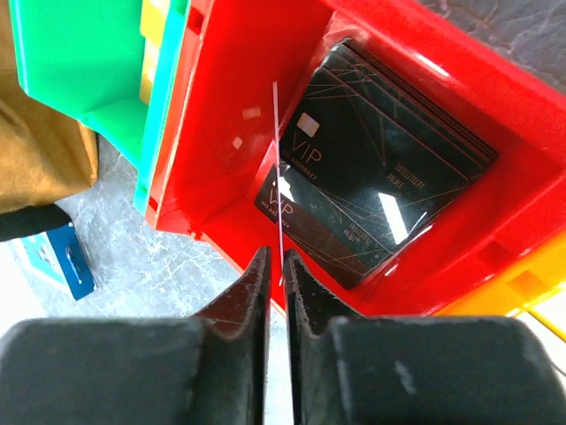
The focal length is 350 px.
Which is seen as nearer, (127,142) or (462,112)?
(462,112)

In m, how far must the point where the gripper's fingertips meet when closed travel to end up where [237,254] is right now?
0.068

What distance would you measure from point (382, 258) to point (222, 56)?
127 mm

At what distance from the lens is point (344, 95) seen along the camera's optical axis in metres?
0.161

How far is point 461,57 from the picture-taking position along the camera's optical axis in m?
0.076

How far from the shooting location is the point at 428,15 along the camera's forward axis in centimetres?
7.7

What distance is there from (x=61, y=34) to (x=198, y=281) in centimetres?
21.9

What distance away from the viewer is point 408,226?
170 millimetres

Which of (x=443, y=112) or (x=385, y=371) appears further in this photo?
(x=443, y=112)

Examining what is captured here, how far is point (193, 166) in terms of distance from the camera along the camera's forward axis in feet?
0.524

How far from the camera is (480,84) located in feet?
0.253

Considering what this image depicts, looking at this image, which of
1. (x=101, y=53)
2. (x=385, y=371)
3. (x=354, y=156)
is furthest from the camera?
(x=101, y=53)

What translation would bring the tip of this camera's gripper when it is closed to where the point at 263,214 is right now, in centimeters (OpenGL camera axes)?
(-1.0, 1.7, -8.3)

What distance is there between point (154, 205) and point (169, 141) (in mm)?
42

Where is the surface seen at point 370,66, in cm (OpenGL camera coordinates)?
(3.9, 6.4, -15.0)

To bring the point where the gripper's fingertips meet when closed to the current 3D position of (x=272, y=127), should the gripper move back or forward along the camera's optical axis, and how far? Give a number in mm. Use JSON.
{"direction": "forward", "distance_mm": 40}

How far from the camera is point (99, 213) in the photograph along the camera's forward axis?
1.321 feet

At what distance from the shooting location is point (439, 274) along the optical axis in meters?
0.108

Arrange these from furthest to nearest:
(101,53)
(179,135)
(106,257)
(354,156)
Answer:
(106,257), (101,53), (354,156), (179,135)

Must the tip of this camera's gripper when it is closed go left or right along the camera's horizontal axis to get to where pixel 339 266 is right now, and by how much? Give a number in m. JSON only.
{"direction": "right", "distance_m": 0.036}

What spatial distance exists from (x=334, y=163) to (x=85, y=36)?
0.546 feet

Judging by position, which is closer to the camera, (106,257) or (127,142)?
(127,142)

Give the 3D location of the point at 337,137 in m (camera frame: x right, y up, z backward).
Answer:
(0.028, 0.038, -0.171)

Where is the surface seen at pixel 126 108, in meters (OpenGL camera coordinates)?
(-0.114, 0.078, -0.254)

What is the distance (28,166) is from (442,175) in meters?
0.300

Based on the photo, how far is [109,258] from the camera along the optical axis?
438mm

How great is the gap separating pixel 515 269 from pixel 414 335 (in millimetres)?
69
